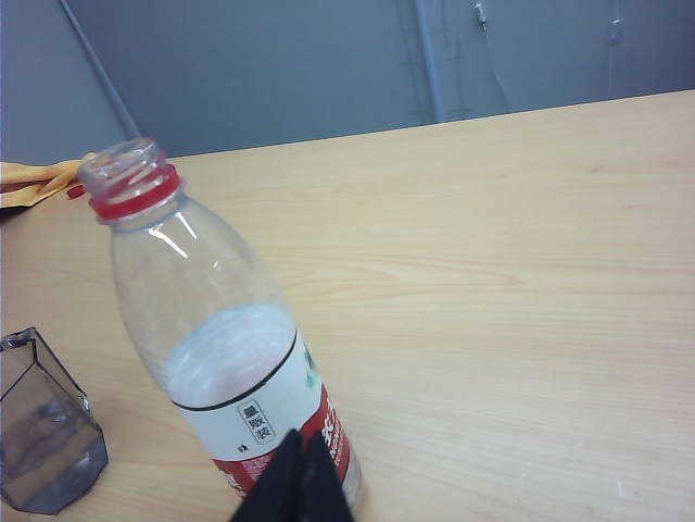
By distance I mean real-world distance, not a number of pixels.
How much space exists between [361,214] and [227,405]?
0.397m

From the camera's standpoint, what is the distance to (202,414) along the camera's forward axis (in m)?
0.205

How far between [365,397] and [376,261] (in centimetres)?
16.9

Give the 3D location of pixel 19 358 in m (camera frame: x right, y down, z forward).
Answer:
(-0.234, 0.069, 0.346)

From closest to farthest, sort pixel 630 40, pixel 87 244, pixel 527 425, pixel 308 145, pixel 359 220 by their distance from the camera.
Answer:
pixel 527 425
pixel 359 220
pixel 87 244
pixel 308 145
pixel 630 40

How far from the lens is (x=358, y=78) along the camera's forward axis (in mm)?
2033

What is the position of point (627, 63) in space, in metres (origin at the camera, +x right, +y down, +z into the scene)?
(0.917, -0.656, 1.663)

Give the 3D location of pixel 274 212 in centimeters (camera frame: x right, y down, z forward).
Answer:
(-10.5, -6.2, 65.0)

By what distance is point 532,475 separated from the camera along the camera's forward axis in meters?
0.273

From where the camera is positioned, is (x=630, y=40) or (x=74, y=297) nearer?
(x=74, y=297)

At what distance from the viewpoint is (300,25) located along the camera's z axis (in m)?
1.978

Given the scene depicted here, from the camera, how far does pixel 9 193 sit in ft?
3.129

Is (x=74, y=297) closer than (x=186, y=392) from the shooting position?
No

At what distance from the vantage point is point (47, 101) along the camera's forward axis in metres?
2.068

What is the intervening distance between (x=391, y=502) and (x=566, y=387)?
5.11 inches

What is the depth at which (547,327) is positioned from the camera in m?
0.357

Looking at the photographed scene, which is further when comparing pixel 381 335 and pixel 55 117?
pixel 55 117

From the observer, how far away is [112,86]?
2.434 metres

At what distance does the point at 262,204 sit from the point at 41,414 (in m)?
0.411

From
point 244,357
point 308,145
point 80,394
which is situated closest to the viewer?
point 244,357

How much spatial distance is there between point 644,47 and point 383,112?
3.119 feet

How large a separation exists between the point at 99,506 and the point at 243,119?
2.179 m

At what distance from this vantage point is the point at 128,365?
45.8 centimetres
